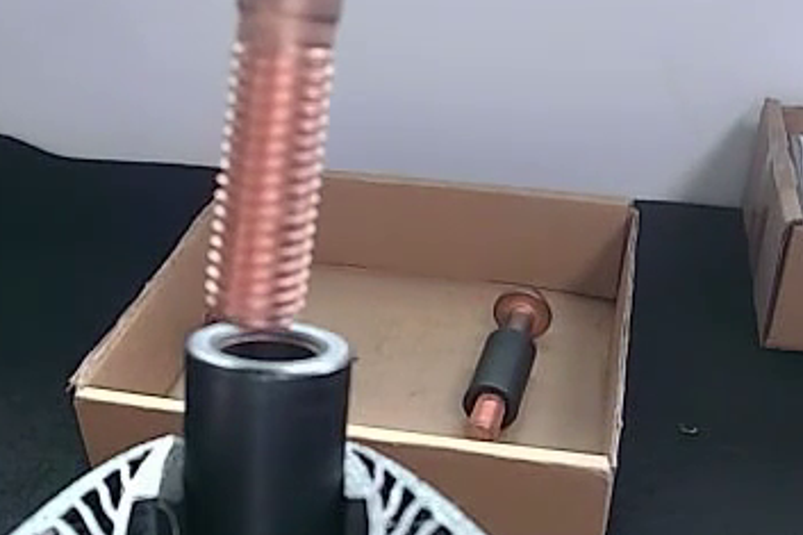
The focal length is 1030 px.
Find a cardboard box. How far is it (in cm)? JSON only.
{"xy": [417, 258], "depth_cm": 42.2}
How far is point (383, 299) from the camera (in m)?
0.416
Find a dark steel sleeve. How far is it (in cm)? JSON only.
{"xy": [265, 392], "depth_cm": 10.9}
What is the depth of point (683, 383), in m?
0.357
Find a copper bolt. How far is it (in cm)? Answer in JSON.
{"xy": [301, 39], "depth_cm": 10.2}
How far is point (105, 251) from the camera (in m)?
0.486
